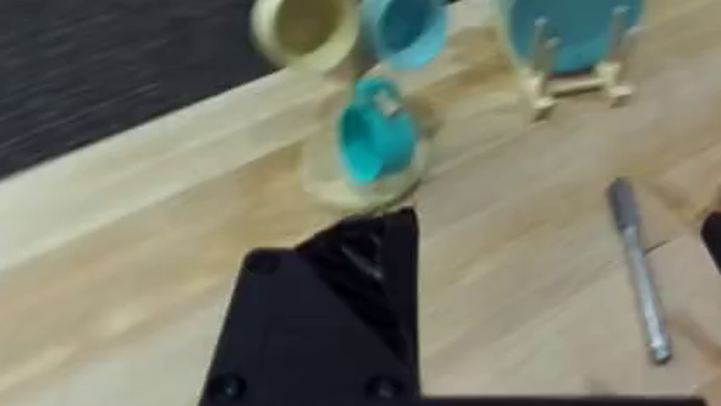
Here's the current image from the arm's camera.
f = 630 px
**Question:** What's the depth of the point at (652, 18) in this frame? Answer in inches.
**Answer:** 23 inches.

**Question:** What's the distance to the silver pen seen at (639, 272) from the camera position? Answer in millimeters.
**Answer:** 419 millimeters.

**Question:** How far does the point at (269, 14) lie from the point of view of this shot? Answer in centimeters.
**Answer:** 36 centimeters.

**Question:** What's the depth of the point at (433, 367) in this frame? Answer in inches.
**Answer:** 16 inches.

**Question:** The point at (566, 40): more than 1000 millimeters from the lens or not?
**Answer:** No.

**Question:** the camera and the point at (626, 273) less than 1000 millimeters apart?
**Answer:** Yes.

